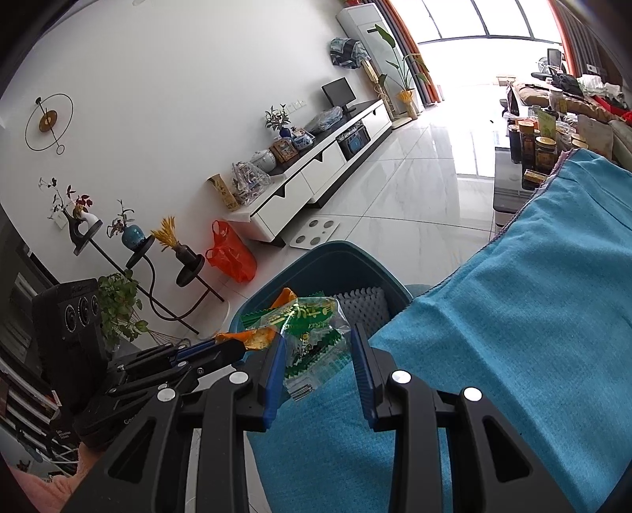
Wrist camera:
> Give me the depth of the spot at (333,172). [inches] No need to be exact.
about 70 in
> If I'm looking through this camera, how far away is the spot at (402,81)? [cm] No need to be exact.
about 211 cm
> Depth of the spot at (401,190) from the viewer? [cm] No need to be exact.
about 148 cm
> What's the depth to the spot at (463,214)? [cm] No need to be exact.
about 110 cm
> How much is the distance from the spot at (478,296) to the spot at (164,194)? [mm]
about 1694 mm
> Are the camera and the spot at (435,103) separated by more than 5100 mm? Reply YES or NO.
NO
